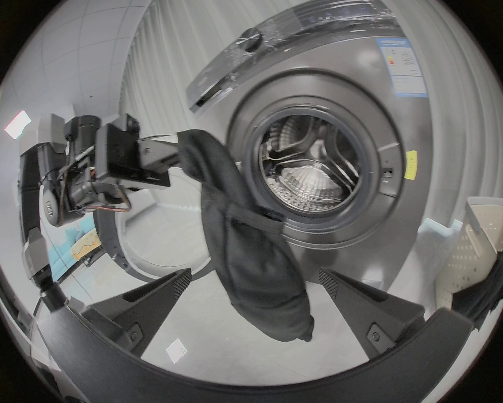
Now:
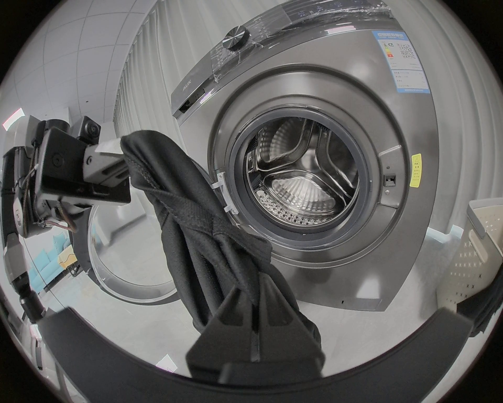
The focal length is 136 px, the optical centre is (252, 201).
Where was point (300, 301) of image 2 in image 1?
[308, 282]
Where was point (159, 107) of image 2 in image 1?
[168, 98]
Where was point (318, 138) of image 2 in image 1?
[326, 130]
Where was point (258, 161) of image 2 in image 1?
[269, 151]
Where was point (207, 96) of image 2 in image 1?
[224, 93]
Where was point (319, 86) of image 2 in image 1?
[327, 88]
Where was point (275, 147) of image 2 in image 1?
[284, 137]
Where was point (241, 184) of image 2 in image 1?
[256, 173]
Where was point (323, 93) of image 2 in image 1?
[330, 94]
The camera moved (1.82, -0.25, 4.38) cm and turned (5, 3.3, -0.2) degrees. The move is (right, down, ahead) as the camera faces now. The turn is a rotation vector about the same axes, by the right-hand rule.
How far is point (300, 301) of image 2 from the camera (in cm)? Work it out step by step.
Match in image 1: (308, 282)
Lens distortion: too large to triangulate
Depth: about 45.2 cm
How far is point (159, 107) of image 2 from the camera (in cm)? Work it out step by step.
Match in image 1: (168, 98)
Lens distortion: too large to triangulate
Depth: about 99.8 cm
